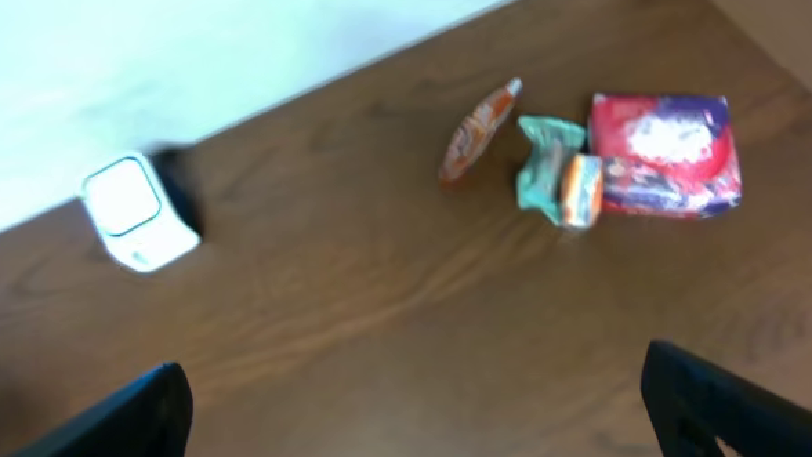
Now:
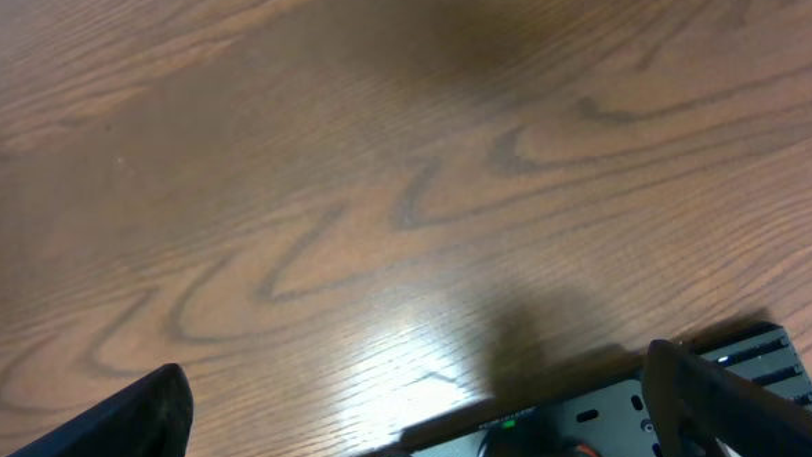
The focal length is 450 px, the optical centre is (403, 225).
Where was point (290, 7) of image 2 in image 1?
[351, 333]
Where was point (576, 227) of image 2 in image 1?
out of view
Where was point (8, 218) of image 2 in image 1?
out of view
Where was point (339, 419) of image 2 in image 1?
out of view
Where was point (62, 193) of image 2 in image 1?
out of view
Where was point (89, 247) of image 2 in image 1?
out of view
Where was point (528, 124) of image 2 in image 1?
[555, 449]
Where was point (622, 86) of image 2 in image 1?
[630, 417]
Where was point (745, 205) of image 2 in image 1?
out of view
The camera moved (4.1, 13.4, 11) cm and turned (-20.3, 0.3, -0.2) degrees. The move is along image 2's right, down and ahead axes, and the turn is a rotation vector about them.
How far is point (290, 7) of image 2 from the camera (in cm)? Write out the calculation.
In image 1: (351, 333)
Lens distortion: small
With the camera's turn undone = (351, 333) rotated by (20.3, -0.3, 0.2) degrees = (350, 171)
Parallax in y = 171 - 7 = 164 px
Pixels from centre = 171 - 225 = -54 px
Depth = (focal length * move down - pixels from centre * move ahead) / parallax = (450 * 13.4 - (-54) * 11) / 164 = (6030 - (-594)) / 164 = 6624 / 164 = 40.4 cm
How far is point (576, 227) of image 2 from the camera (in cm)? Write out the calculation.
In image 1: out of view, so can't triangulate
Estimated depth ~ 35.0 cm
